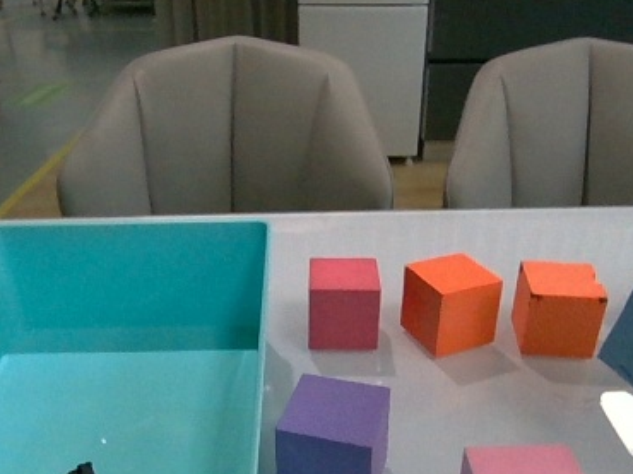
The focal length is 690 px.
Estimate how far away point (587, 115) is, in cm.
104.4
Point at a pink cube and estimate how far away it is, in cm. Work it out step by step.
Location: (344, 286)
Opposite edges: (344, 259), (344, 349)
Size in pixels = 349 - 259 = 90 px
Physical size ~ 7.7 cm
Distance from the camera = focal length * physical size / size in pixels = 690 * 7.7 / 90 = 59.0 cm
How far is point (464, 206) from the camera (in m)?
0.95
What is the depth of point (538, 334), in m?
0.56
